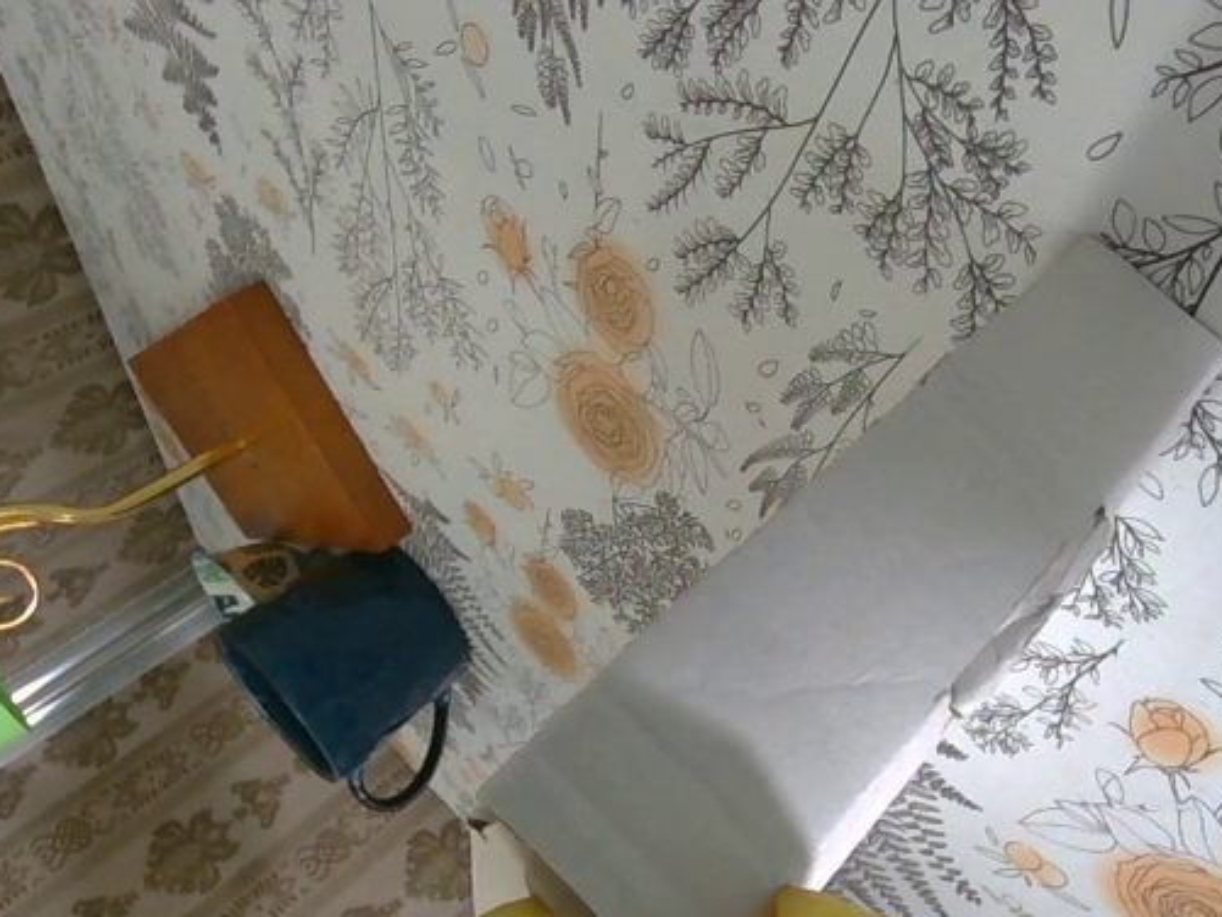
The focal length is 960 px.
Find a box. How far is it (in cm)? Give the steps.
Pixel: (847, 662)
Endpoints: (766, 524), (971, 694)
Apparent span = √((971 - 766)² + (694 - 524)²) = 266 px
True span ≈ 2.9 cm
Depth = focal length · true span / apparent span = 960 · 2.9 / 266 = 10.5 cm
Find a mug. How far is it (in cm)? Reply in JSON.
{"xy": [347, 662], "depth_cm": 42.1}
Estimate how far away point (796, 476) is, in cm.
23.0
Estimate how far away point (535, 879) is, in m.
0.088
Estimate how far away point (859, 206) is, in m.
0.174
